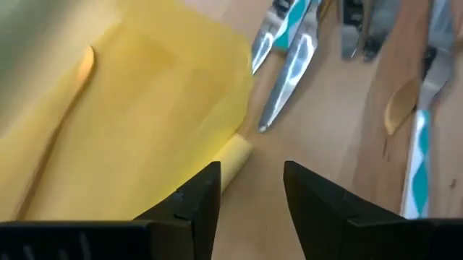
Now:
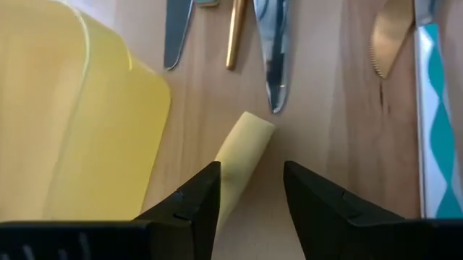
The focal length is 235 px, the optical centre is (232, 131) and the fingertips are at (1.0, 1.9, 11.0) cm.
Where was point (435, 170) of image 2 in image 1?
[412, 205]
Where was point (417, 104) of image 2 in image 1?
[408, 160]
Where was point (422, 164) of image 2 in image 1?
[403, 200]
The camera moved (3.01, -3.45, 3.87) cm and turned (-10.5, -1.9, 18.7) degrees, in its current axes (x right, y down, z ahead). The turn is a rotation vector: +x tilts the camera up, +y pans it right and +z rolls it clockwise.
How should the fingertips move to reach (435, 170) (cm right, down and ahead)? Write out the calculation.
Match in image 1: (412, 205)
Lens distortion: small
Corrected for the turn = (412, 205) rotated by (10.5, 1.9, -18.7) degrees = (429, 99)
Disparity in y = 99 - 170 = -71 px
Pixels from centre = 99 - 131 = -32 px
Depth = (focal length * move down - pixels from centre * move ahead) / disparity = (235 * (-3.45) - (-32) * 3.87) / (-71) = (-810.75 - (-123.84)) / (-71) = -686.91 / (-71) = 9.7 cm
Right of the camera = (x - centre x) * depth / focal length = (435 - 232) * 9.7 / 235 = 8.4 cm
Down from the camera = (y - centre y) * depth / focal length = (170 - 131) * 9.7 / 235 = 1.6 cm
From the fingertips = (right, down, depth) - fingertips = (8.4, 1.6, 9.7) - (1.0, 1.9, 11.0) = (7.4, -0.3, -1.3) cm
Between the fingers? no
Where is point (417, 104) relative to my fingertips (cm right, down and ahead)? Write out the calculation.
Match in image 1: (408, 160)
Lens distortion: small
Corrected for the turn = (408, 160) rotated by (10.5, 1.9, -18.7) degrees = (416, 56)
Disparity in y = 56 - 104 = -48 px
Pixels from centre = 56 - 131 = -75 px
Depth = (focal length * move down - pixels from centre * move ahead) / disparity = (235 * (-3.45) - (-75) * 3.87) / (-48) = (-810.75 - (-290.25)) / (-48) = -520.5 / (-48) = 10.8 cm
Right of the camera = (x - centre x) * depth / focal length = (417 - 232) * 10.8 / 235 = 8.5 cm
Down from the camera = (y - centre y) * depth / focal length = (104 - 131) * 10.8 / 235 = -1.2 cm
From the fingertips = (right, down, depth) - fingertips = (8.5, -1.2, 10.8) - (1.0, 1.9, 11.0) = (7.5, -3.1, -0.2) cm
Between the fingers? no
